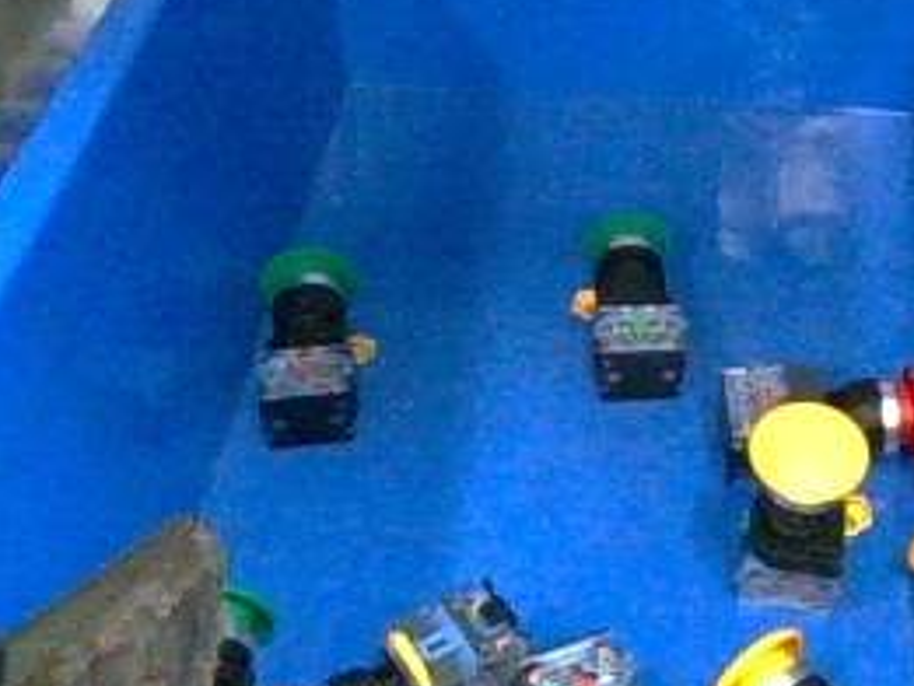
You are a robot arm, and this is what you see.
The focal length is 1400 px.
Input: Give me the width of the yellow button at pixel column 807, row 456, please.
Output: about 41mm
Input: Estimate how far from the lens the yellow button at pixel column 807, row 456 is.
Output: about 464mm
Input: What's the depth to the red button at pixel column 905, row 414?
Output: about 551mm
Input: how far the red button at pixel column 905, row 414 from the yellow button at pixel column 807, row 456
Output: about 99mm
